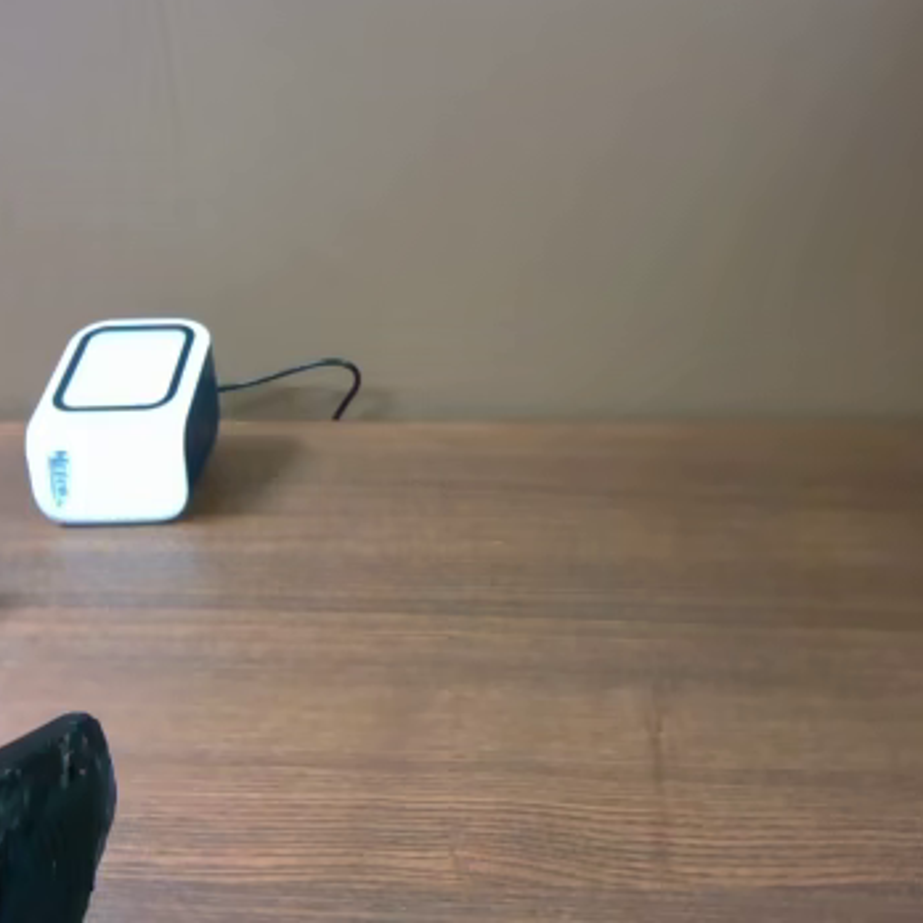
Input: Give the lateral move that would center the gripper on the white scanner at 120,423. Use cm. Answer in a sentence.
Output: The side offset from the fingertips to the white scanner at 120,423 works out to 22.9 cm left.
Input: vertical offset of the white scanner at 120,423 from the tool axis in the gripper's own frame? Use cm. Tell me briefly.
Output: You'd move 11.8 cm down.
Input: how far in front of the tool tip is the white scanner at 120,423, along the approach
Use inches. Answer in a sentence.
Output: For the fingertips to be even with the white scanner at 120,423, the arm must advance 14.5 in.
